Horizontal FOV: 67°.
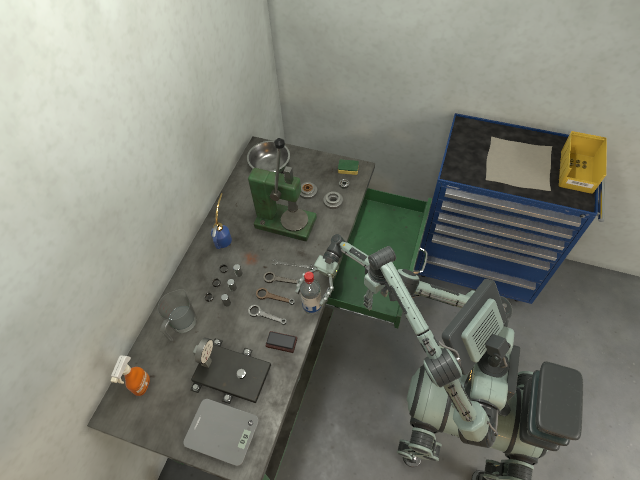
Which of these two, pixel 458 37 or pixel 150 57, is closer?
pixel 150 57

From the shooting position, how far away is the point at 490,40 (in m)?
2.073

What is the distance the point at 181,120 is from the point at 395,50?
42.22 inches

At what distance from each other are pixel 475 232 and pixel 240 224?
3.784 ft

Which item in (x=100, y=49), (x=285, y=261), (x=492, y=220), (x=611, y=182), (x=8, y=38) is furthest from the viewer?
(x=611, y=182)

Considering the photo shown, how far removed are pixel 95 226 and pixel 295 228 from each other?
835 millimetres

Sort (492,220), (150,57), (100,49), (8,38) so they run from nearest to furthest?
1. (8,38)
2. (100,49)
3. (150,57)
4. (492,220)

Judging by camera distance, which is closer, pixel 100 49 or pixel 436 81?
pixel 100 49

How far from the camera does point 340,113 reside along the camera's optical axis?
2680mm

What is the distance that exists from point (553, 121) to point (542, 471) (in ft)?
5.587

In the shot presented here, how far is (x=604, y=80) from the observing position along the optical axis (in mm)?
2054

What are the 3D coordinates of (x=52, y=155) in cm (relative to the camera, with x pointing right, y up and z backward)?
(-69.4, 21.9, -125.6)

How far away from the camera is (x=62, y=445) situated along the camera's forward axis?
1602 millimetres

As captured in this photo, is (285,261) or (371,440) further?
(371,440)

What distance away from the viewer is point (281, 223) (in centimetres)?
210.3

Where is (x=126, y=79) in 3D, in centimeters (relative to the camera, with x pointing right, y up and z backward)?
(-58.3, 48.4, -145.8)

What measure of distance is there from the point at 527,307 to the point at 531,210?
968 millimetres

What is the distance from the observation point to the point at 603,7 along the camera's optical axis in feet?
6.003

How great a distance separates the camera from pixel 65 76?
123.3cm

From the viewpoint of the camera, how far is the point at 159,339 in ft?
6.141

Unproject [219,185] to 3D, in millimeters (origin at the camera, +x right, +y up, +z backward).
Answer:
(-470, 255, -2263)

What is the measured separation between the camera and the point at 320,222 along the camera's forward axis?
2160 millimetres

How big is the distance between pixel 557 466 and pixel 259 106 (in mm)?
2340
